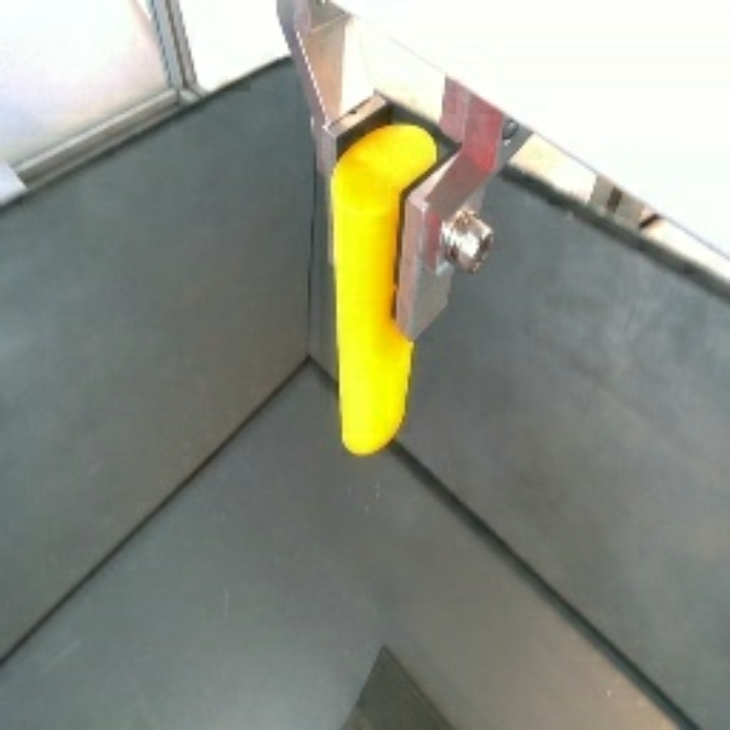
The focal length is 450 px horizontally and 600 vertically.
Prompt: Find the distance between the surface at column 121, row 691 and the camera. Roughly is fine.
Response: 32 cm

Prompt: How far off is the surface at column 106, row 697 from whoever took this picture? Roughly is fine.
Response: 32 cm

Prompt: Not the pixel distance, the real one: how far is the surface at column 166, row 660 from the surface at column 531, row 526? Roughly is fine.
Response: 29 cm

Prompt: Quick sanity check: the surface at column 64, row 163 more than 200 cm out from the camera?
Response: Nope

